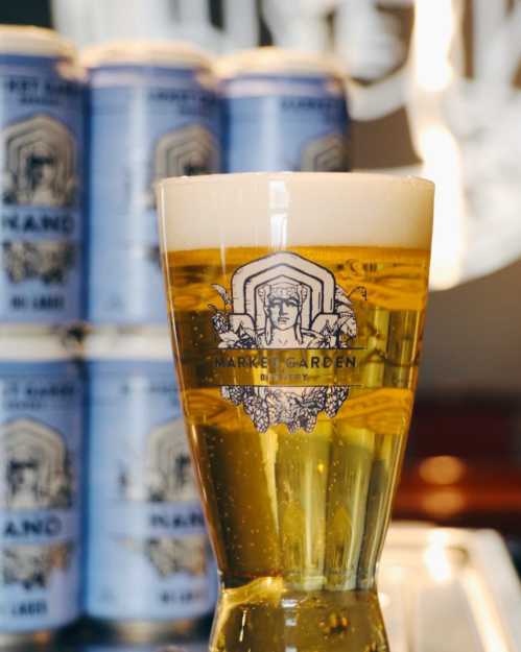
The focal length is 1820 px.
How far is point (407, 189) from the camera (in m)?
0.660
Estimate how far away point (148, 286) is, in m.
0.830
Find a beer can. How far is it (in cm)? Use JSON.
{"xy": [142, 491], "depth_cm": 82.1}
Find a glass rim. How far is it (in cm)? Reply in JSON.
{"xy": [299, 175], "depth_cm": 64.6}
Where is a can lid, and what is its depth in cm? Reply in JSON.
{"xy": [145, 54], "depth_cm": 83.1}
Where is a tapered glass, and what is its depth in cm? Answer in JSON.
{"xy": [295, 389], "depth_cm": 64.2}
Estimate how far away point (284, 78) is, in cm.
84.3
